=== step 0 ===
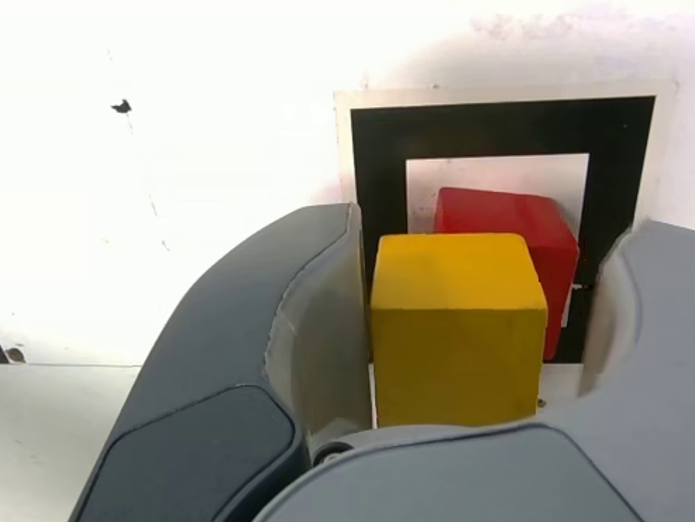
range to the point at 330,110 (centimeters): 18.5
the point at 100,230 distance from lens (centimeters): 21.7
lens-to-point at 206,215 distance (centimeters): 20.9
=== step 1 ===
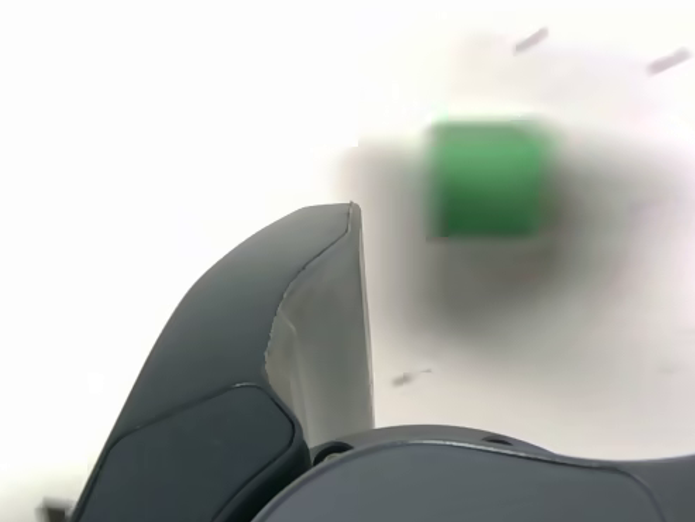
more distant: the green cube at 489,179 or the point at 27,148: point at 27,148
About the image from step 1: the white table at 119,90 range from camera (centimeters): 24.1
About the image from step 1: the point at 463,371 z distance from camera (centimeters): 29.1
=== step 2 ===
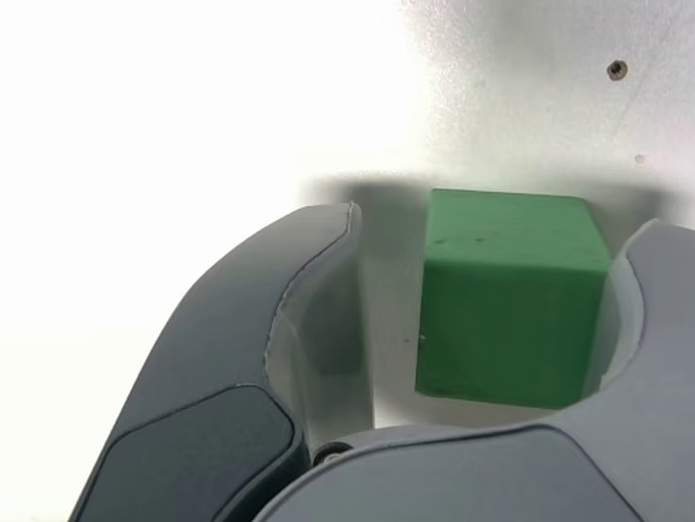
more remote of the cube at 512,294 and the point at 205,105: point at 205,105
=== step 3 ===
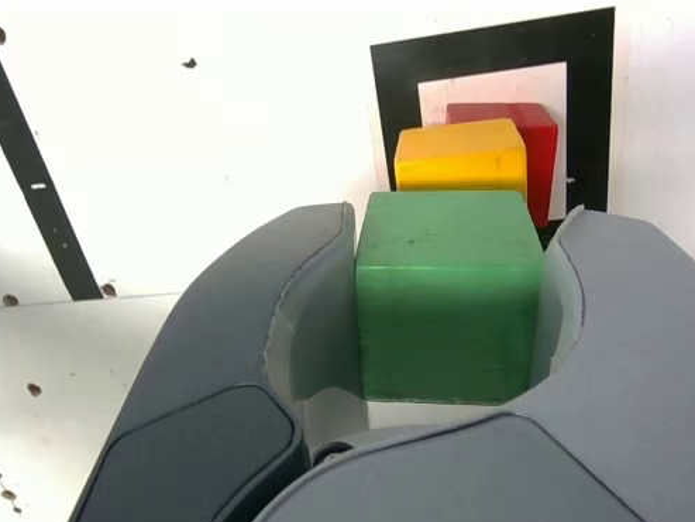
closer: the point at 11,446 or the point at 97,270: point at 97,270
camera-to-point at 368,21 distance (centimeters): 22.7
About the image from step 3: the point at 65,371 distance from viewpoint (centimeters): 33.9
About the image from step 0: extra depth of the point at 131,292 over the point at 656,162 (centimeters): 4.7
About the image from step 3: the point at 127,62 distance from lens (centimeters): 24.7
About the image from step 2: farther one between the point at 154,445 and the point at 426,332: point at 426,332
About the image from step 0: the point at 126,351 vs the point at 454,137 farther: point at 126,351
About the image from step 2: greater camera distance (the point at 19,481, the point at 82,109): point at 19,481
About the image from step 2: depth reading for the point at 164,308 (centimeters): 18.6
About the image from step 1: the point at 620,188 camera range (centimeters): 24.4
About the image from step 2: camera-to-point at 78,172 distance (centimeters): 16.5
